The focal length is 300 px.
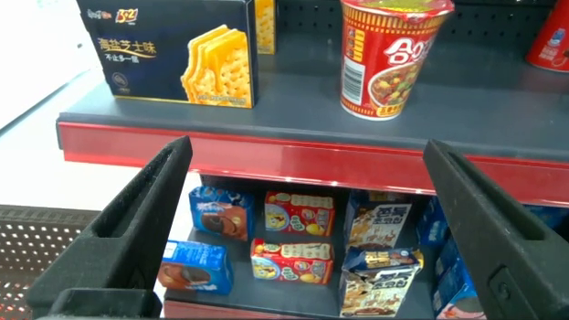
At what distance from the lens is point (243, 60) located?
229mm

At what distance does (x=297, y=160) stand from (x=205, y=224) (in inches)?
15.65

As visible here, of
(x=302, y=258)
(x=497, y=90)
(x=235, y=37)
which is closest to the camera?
(x=235, y=37)

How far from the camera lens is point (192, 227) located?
59.4cm

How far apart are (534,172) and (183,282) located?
484 millimetres

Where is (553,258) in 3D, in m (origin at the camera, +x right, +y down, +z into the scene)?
(0.065, 0.024, 0.071)

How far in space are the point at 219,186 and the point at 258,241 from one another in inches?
5.61

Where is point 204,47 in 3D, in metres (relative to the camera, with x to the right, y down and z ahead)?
(-0.060, -0.085, 0.226)

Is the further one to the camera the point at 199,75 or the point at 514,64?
the point at 514,64

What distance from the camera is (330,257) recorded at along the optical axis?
0.48 metres

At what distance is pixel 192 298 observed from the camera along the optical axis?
0.49m

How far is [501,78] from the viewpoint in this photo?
335 millimetres

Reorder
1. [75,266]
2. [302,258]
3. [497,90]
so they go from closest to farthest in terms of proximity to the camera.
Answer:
[75,266] → [497,90] → [302,258]

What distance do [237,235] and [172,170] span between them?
0.48 metres

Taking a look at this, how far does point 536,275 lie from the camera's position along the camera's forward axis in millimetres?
68

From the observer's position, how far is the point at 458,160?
11.1cm

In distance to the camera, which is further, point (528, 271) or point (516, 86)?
point (516, 86)

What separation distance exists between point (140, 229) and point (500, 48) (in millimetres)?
515

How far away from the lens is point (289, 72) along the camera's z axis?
0.31 meters

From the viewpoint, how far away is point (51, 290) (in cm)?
6.2

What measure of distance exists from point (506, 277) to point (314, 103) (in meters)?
0.20

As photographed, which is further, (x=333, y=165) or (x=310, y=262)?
(x=310, y=262)

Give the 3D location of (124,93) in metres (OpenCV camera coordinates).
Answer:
(-0.140, -0.058, 0.261)
